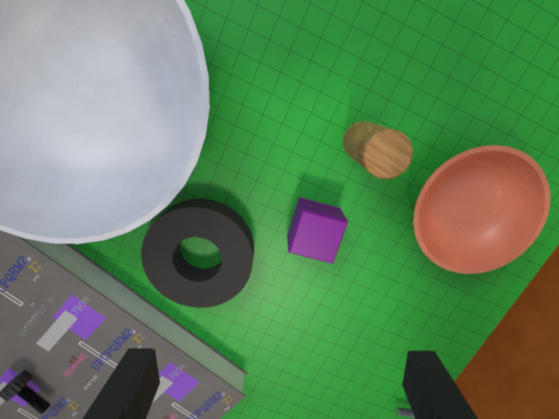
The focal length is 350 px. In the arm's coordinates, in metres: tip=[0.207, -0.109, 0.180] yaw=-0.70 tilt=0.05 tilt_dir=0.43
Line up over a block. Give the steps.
Block: at (316, 230)
Where the gripper would land: (278, 238)
Offset right in the picture ≈ 0.023 m
Offset up in the picture ≈ 0.018 m
Picture right, in the arm's axes = (cos(yaw), sin(yaw)) = (cos(-0.70), sin(-0.70)) = (0.765, -0.644)
Picture up, in the arm's axes = (-sin(yaw), cos(yaw)) = (0.644, 0.765)
Move = offset right · picture right + offset up · picture up = 0.023 · (0.765, -0.644) + 0.018 · (0.644, 0.765) = (0.029, -0.001) m
Target = tip + move = (0.207, -0.109) + (0.029, -0.001) = (0.236, -0.110) m
Length of the move = √(0.029² + (-0.001)²) = 0.029 m
Lined up already (within 0.02 m)? 0.029 ≥ 0.02, so no
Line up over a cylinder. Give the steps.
Cylinder: at (378, 148)
Where the gripper would land: (278, 238)
Offset right in the picture ≈ 0.047 m
Offset up in the picture ≈ 0.071 m
Picture right, in the arm's axes = (cos(yaw), sin(yaw)) = (cos(-0.70), sin(-0.70)) = (0.765, -0.644)
Picture up, in the arm's axes = (-sin(yaw), cos(yaw)) = (0.644, 0.765)
Move = offset right · picture right + offset up · picture up = 0.047 · (0.765, -0.644) + 0.071 · (0.644, 0.765) = (0.082, 0.024) m
Target = tip + move = (0.207, -0.109) + (0.082, 0.024) = (0.289, -0.085) m
Length of the move = √(0.082² + 0.024²) = 0.085 m
Lined up already (within 0.02 m)? 0.085 ≥ 0.02, so no
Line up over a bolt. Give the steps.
Bolt: at (24, 392)
Where the gripper would land: (278, 238)
Offset right in the picture ≈ -0.172 m
Offset up in the picture ≈ -0.099 m
Picture right, in the arm's axes = (cos(yaw), sin(yaw)) = (cos(-0.70), sin(-0.70)) = (0.765, -0.644)
Picture up, in the arm's axes = (-sin(yaw), cos(yaw)) = (0.644, 0.765)
Move = offset right · picture right + offset up · picture up = -0.172 · (0.765, -0.644) + (-0.099) · (0.644, 0.765) = (-0.195, 0.035) m
Target = tip + move = (0.207, -0.109) + (-0.195, 0.035) = (0.012, -0.074) m
Length of the move = √((-0.195)² + 0.035²) = 0.198 m
Lined up already (within 0.02 m)? 0.198 ≥ 0.02, so no
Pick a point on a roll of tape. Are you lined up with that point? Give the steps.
Roll of tape: at (187, 276)
Where the gripper would land: (278, 238)
Offset right in the picture ≈ -0.060 m
Offset up in the picture ≈ -0.020 m
Picture right, in the arm's axes = (cos(yaw), sin(yaw)) = (cos(-0.70), sin(-0.70)) = (0.765, -0.644)
Picture up, in the arm's axes = (-sin(yaw), cos(yaw)) = (0.644, 0.765)
Move = offset right · picture right + offset up · picture up = -0.060 · (0.765, -0.644) + (-0.020) · (0.644, 0.765) = (-0.059, 0.023) m
Target = tip + move = (0.207, -0.109) + (-0.059, 0.023) = (0.148, -0.086) m
Length of the move = √((-0.059)² + 0.023²) = 0.063 m
Lined up (within 0.02 m)? 0.063 ≥ 0.02, so no
